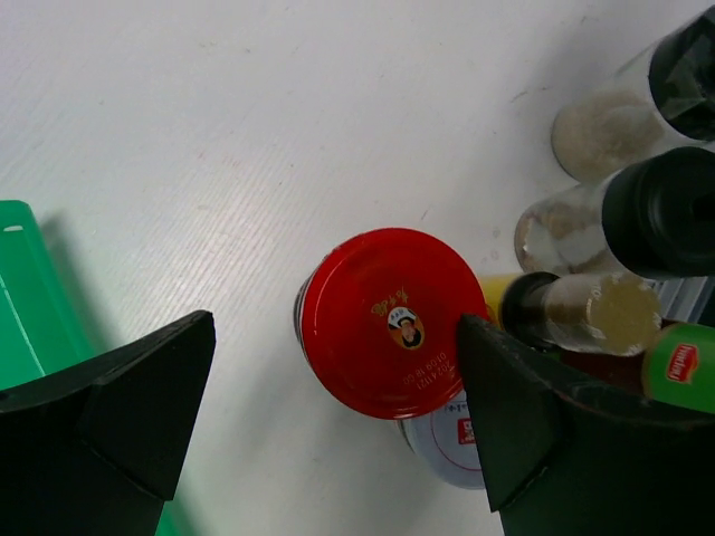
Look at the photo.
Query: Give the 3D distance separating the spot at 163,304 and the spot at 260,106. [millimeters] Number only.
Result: 140
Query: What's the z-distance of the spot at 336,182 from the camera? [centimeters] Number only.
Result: 28.8
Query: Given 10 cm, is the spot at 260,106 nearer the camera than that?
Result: Nope.
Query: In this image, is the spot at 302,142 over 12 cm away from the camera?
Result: Yep.
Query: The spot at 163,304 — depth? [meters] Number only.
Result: 0.266
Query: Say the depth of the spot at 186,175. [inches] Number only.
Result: 10.8
